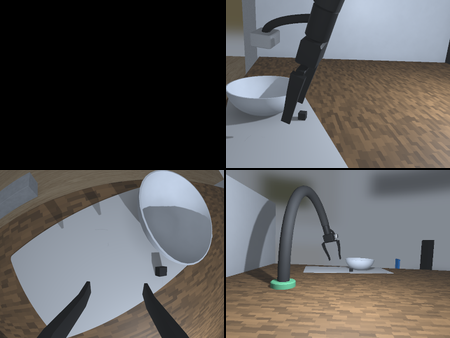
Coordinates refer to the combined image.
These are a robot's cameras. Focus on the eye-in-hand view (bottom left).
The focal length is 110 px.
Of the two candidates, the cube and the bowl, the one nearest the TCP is the cube.
